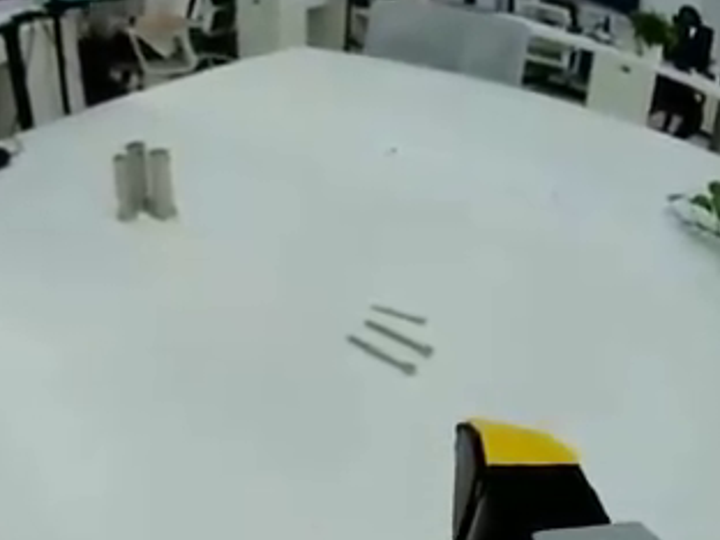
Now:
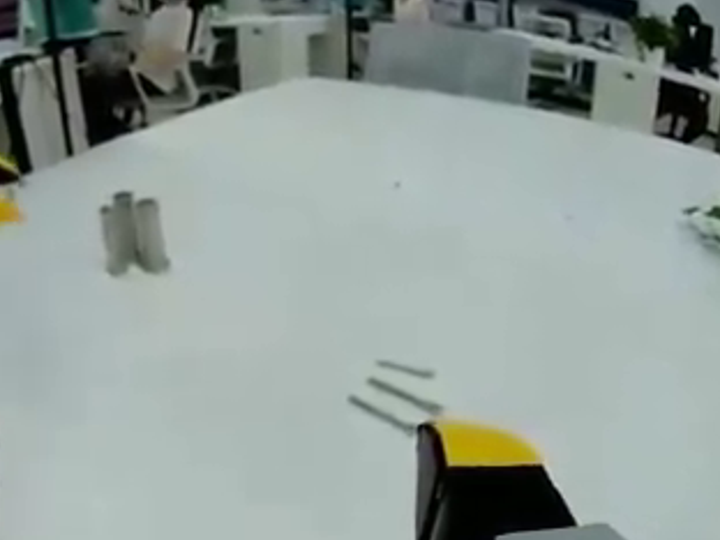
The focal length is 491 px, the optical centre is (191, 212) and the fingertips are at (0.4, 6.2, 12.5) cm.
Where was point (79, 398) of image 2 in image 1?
[91, 335]
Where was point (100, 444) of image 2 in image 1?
[111, 379]
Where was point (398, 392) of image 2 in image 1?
[393, 335]
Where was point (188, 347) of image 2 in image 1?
[196, 290]
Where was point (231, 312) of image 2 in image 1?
[237, 260]
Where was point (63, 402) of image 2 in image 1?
[71, 342]
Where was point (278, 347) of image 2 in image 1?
[281, 292]
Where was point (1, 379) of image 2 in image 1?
[13, 319]
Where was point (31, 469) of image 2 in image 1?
[41, 412]
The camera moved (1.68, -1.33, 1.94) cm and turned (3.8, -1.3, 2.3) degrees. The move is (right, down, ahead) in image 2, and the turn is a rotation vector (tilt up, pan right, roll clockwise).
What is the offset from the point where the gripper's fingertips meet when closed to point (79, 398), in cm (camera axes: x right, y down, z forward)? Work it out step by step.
Same point in image 1: (91, 335)
Lens distortion: too large to triangulate
Depth by eye ~ 29.7 cm
Right of the camera ~ -7.2 cm
Down from the camera ~ 12.0 cm
Offset = (right, down, depth) - fingertips = (-7.2, 12.0, 29.7) - (0.4, 6.2, 12.5) = (-7.6, 5.8, 17.2) cm
Between the fingers? no
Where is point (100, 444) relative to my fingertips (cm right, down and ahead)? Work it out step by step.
Same point in image 1: (111, 379)
Lens distortion: too large to triangulate
Depth by eye ~ 26.0 cm
Right of the camera ~ -5.3 cm
Down from the camera ~ 13.5 cm
Offset = (right, down, depth) - fingertips = (-5.3, 13.5, 26.0) - (0.4, 6.2, 12.5) = (-5.7, 7.3, 13.5) cm
Between the fingers? no
